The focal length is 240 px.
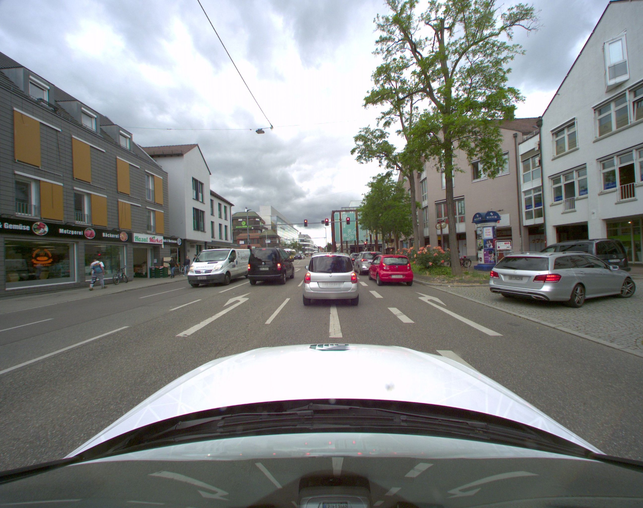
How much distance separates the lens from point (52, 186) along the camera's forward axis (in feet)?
39.7

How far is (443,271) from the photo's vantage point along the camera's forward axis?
14042 mm

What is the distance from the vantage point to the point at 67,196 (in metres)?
12.8

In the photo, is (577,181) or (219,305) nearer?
(219,305)

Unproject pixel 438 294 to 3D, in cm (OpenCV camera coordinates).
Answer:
(414, 153, 888)

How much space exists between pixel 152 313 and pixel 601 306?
1200 cm

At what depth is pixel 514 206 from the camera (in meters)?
23.3

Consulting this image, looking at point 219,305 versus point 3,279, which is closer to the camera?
point 219,305

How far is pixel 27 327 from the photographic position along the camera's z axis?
557cm

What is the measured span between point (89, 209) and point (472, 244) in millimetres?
32143

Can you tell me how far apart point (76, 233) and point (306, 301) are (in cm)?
1450

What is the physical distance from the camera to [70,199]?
42.4 feet

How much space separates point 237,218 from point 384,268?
248 ft

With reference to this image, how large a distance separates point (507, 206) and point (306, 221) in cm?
2346

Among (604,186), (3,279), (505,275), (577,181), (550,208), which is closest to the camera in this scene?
(505,275)

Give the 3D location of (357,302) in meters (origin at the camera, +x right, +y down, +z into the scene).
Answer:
(0.91, 1.45, 7.07)

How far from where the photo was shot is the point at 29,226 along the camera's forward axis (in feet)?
36.0

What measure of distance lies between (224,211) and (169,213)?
1624 centimetres

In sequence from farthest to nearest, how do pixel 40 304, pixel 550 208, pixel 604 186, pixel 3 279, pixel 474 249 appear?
pixel 474 249
pixel 550 208
pixel 604 186
pixel 3 279
pixel 40 304

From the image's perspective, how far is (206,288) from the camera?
11.6 meters

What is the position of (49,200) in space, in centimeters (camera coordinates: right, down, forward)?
(-1365, -253, 1187)

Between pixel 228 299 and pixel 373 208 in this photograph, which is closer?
pixel 228 299

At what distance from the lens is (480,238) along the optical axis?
677 inches
